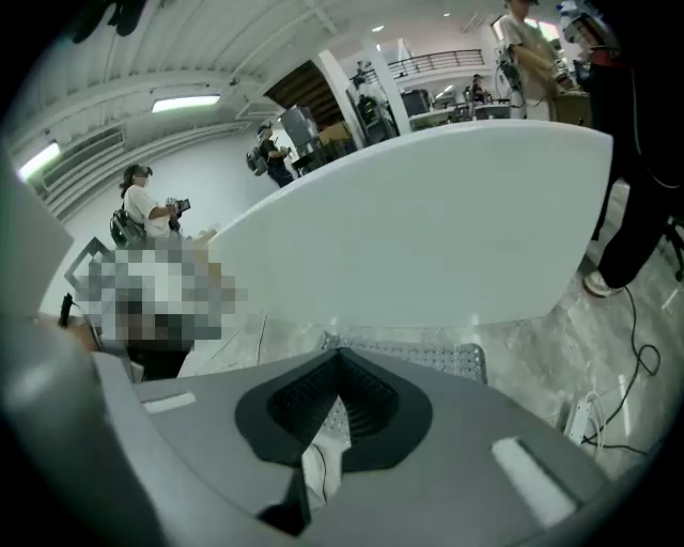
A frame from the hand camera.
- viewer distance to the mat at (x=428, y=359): 440 millimetres.
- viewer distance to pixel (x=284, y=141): 3837 millimetres.
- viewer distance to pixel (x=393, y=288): 436 millimetres.
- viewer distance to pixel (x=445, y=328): 487 millimetres.
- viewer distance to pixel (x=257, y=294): 734 millimetres.
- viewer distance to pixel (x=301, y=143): 2776 millimetres.
